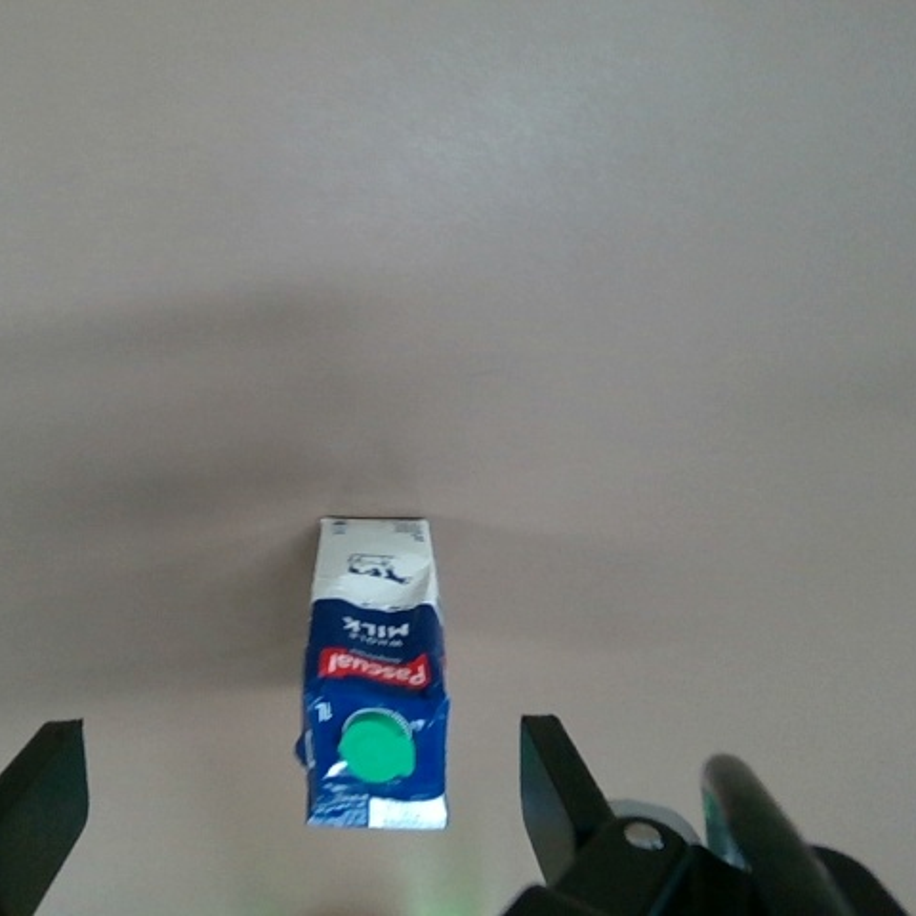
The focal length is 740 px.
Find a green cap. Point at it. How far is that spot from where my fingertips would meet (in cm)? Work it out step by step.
Where the fingertips would meet: pixel (303, 729), depth ~ 16.4 cm
Green cap: pixel (374, 745), depth ~ 34.4 cm
Forward = object depth - fingertip depth = 34.4 - 16.4 = 18.0 cm
Right of the fingertips ~ 2.1 cm
Down from the fingertips ~ 7.3 cm
Straight-line distance = sqrt(forward**2 + right**2 + down**2) = sqrt(18.0**2 + 2.1**2 + 7.3**2) = 19.5 cm
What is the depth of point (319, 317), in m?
0.482
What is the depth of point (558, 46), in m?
0.430
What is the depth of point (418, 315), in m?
0.481
